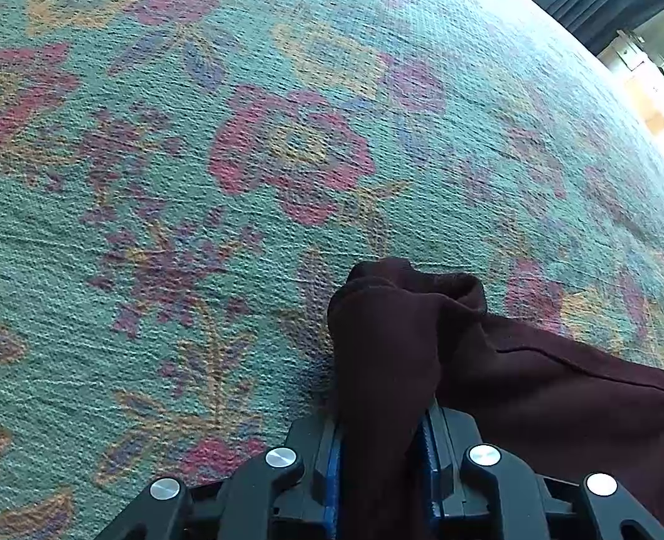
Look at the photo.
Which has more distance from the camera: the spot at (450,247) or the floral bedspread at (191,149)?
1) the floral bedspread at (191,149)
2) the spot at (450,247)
2) the spot at (450,247)
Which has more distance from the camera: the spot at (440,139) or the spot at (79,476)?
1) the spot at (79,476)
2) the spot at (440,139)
2) the spot at (440,139)
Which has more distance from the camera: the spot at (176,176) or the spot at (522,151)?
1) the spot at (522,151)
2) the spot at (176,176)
1) the spot at (522,151)
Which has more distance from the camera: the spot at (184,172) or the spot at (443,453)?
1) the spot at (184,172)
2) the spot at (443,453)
1) the spot at (184,172)
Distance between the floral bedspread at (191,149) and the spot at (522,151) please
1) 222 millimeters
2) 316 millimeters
1) 222 millimeters
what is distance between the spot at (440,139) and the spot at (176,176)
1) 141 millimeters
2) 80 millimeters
1) 141 millimeters
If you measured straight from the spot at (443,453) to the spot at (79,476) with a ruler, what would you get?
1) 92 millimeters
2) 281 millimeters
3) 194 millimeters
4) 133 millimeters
1) 92 millimeters
